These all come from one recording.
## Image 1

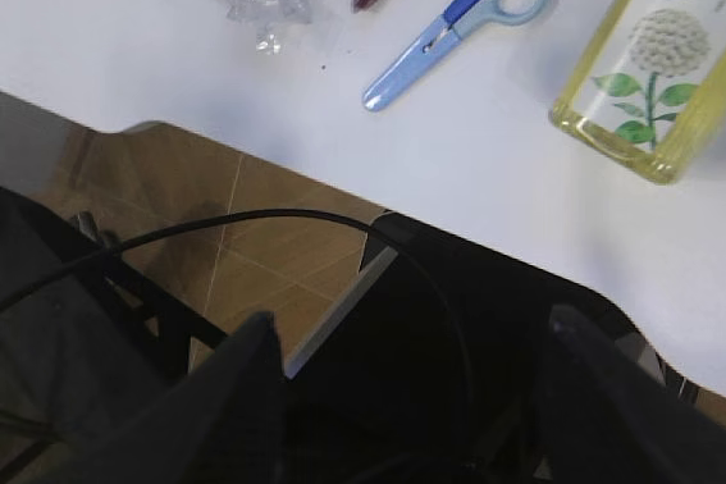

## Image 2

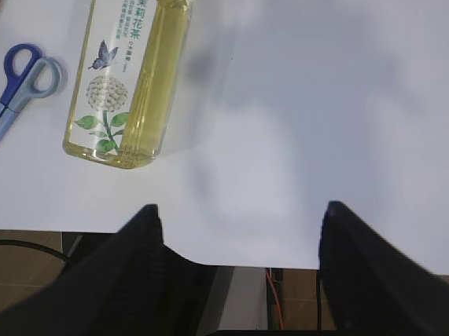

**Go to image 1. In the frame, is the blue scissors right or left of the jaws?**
Right.

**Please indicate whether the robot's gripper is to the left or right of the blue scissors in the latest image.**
Right.

